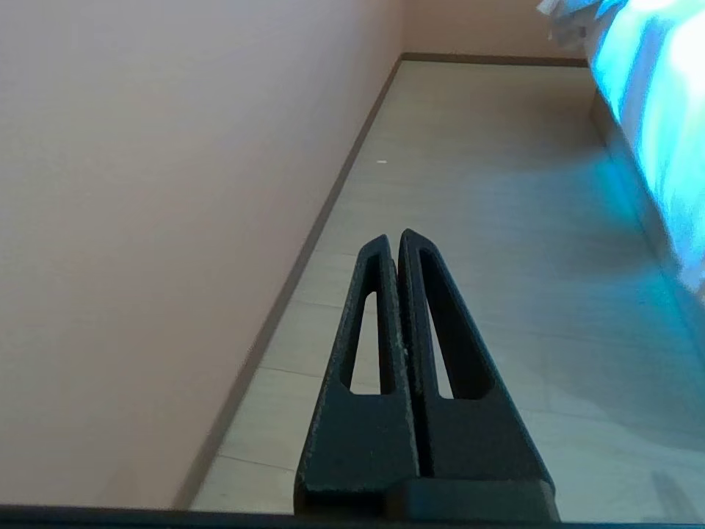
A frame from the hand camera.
**Question:** distance from camera to pixel [322, 303]? A rough figure will do.
**Answer:** I'd estimate 111 centimetres.

**Question:** What is the true 3D distance from pixel [504, 123] to pixel [356, 155]? A rough figure will do.
**Answer:** About 63 centimetres.

**Question:** Distance from pixel [322, 303] to pixel [651, 171]? A rough figure will do.
**Answer:** 71 centimetres

